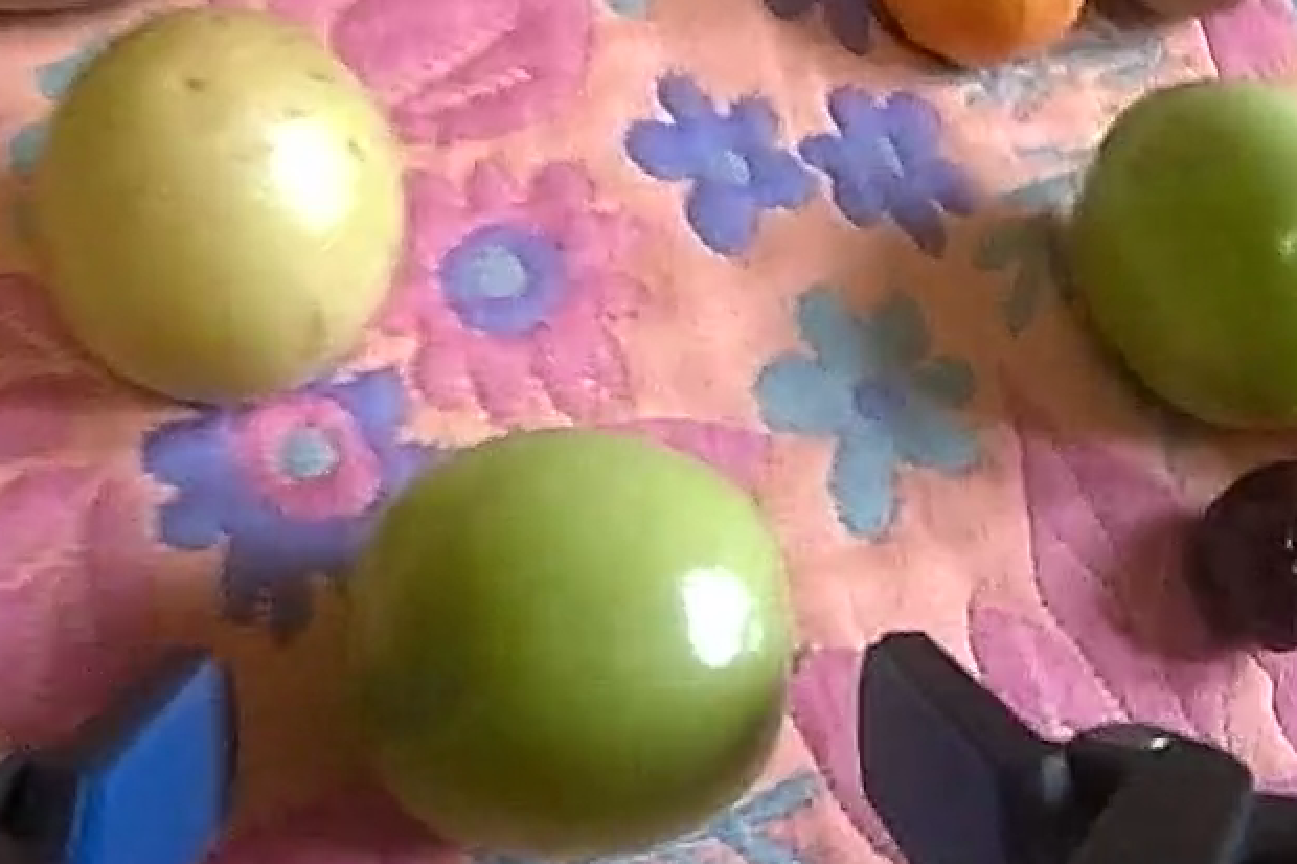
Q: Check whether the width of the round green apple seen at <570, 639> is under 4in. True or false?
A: true
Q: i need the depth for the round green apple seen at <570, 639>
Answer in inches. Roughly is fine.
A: 6
